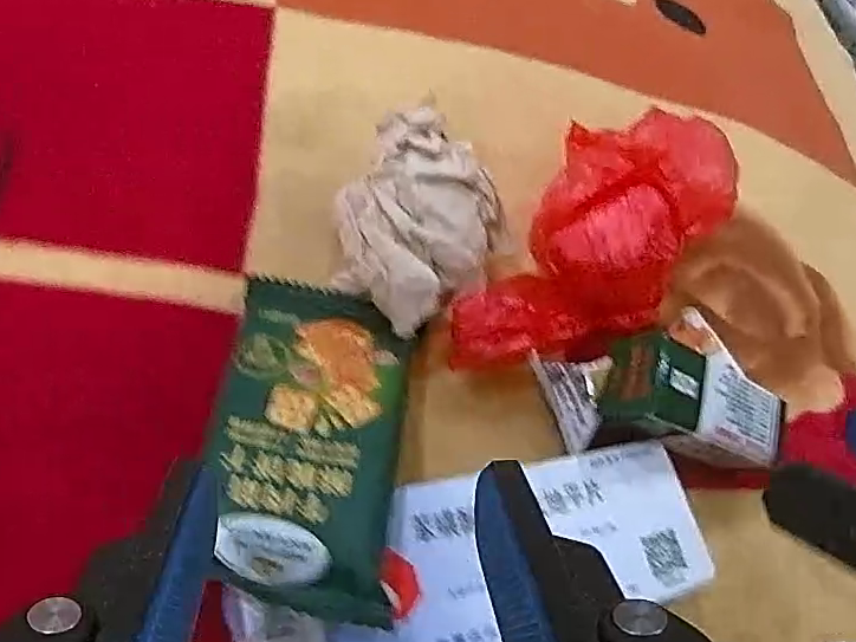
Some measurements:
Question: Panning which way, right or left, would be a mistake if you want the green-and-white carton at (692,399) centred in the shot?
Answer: left

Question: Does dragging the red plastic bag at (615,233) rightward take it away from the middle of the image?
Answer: yes

